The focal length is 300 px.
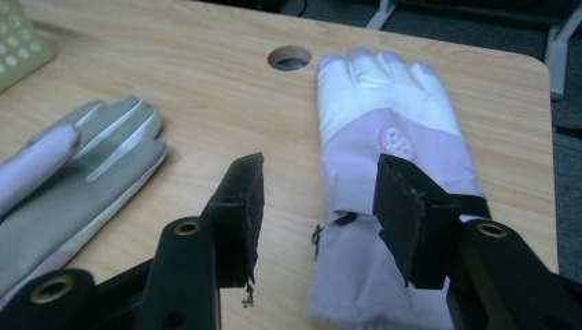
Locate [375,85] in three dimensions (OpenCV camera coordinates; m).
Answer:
(0.067, -0.062, 0.235)

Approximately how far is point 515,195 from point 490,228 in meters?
0.181

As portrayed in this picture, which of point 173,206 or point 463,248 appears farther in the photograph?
point 173,206

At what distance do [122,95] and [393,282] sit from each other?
1.032ft

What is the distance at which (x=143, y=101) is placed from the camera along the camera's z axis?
1.014ft

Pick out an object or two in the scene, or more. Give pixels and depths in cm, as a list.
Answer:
- glove (391, 138): 20.4 cm

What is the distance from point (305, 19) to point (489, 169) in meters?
0.279

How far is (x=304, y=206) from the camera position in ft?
0.719

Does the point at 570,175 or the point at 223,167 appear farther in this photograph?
the point at 570,175

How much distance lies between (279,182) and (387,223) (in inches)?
5.81

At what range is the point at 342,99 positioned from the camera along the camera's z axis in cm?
23.3

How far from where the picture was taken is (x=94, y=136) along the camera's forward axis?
9.78 inches

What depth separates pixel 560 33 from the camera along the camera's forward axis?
1.214 meters

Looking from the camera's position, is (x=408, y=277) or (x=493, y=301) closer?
(x=493, y=301)

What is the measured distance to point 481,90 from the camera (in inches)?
11.04

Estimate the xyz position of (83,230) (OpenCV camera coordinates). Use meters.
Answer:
(-0.142, 0.045, 0.202)

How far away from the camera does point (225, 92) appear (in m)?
0.306

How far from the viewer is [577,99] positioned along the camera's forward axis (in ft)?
3.539
